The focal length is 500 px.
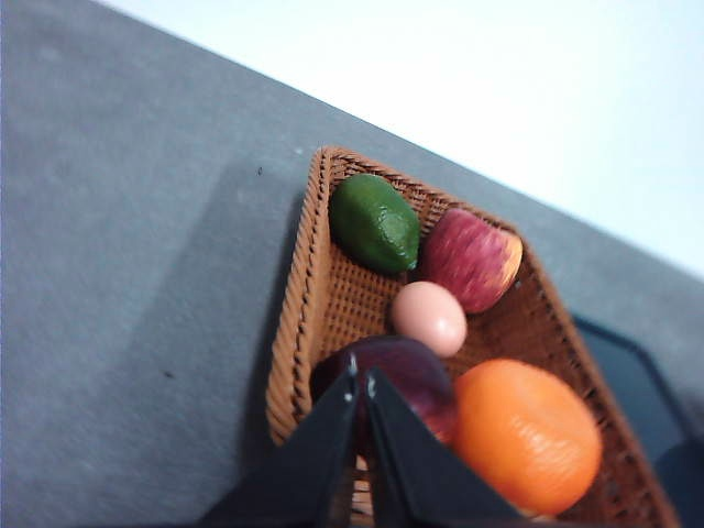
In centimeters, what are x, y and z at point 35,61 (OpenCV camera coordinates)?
(-27.7, -17.0, 41.9)

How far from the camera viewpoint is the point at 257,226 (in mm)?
376

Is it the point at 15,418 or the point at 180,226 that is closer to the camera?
the point at 15,418

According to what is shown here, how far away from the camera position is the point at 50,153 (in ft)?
1.091

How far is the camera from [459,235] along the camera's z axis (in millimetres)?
352

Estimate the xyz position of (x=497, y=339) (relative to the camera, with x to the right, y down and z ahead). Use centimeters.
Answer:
(9.7, 5.6, 36.9)

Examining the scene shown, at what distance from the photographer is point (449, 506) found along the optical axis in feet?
0.236

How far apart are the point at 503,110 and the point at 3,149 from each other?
0.591m

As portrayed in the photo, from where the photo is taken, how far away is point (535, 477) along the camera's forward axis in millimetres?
218

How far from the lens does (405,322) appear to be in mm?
304

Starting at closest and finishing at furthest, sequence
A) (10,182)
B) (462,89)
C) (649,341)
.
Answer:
(10,182) < (649,341) < (462,89)

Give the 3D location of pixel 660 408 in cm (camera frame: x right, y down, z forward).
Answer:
(25.5, 12.6, 43.6)

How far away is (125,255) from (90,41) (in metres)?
0.327

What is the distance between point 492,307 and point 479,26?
1.377ft

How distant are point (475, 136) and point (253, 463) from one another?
0.607 metres

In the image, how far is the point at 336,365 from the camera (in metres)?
0.216

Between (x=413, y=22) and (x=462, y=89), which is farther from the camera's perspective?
(x=462, y=89)

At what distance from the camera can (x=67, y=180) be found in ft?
1.048

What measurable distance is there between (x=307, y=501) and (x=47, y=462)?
16.6cm

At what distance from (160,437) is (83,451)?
0.030 metres

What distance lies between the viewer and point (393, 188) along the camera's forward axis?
376mm

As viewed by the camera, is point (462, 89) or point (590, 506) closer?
point (590, 506)

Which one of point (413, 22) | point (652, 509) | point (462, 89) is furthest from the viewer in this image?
point (462, 89)
